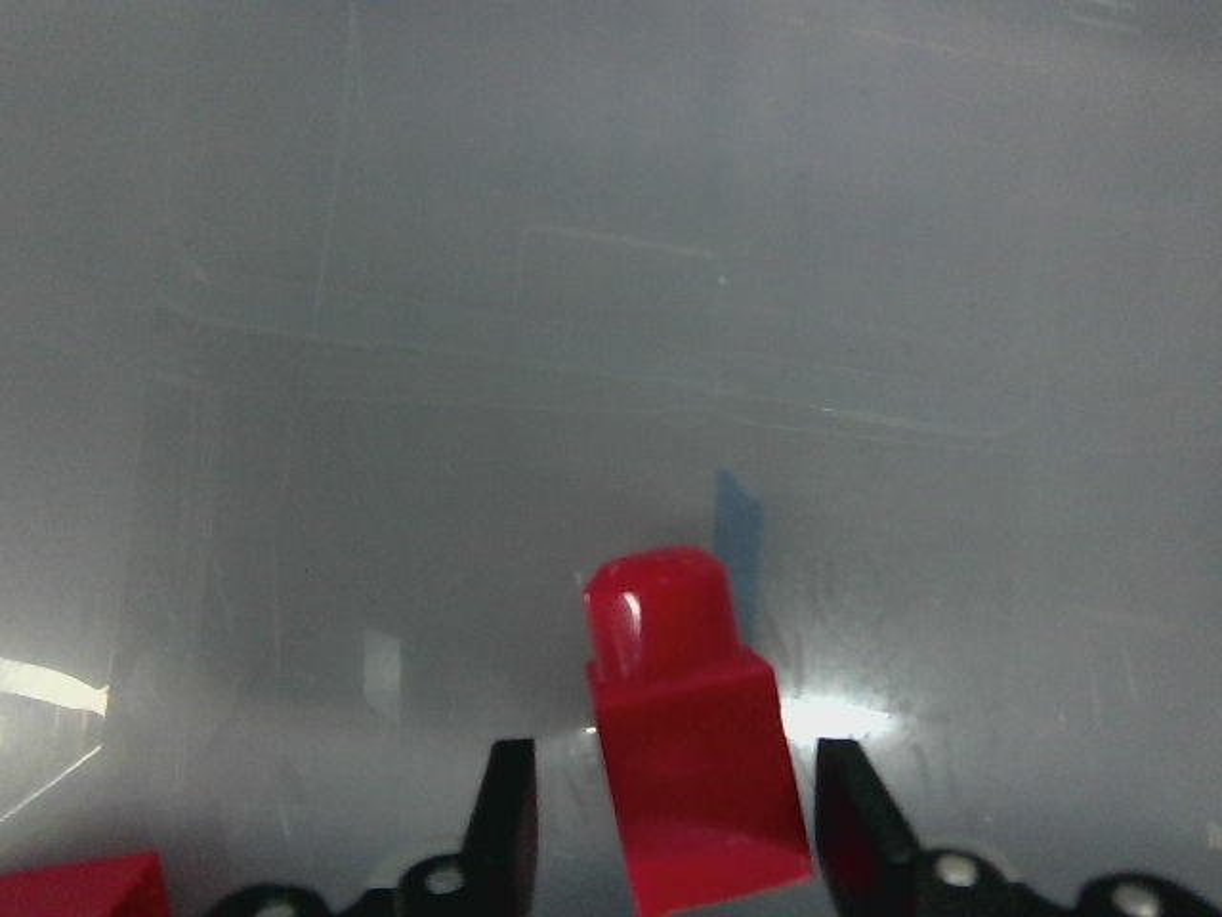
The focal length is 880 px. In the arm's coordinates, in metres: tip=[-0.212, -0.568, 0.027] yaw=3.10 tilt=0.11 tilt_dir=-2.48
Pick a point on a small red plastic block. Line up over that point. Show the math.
Small red plastic block: at (684, 698)
Going straight down, the gripper lands at: (684, 779)
Error right in the image ≈ -0.001 m
Error up in the image ≈ 0.018 m
Image right, in the arm's axes = (cos(yaw), sin(yaw)) = (cos(3.10), sin(3.10)) = (-0.999, 0.042)
Image up, in the arm's axes = (-sin(yaw), cos(yaw)) = (-0.042, -0.999)
Move = error right · image right + error up · image up = -0.001 · (-0.999, 0.042) + 0.018 · (-0.042, -0.999) = (0.000, -0.018) m
New position = tip + move = (-0.212, -0.568) + (0.000, -0.018) = (-0.212, -0.586) m
Distance to move = √(0.000² + (-0.018)²) = 0.018 m
Lined up before moving (within 0.02 m)? 0.018 < 0.02, so yes
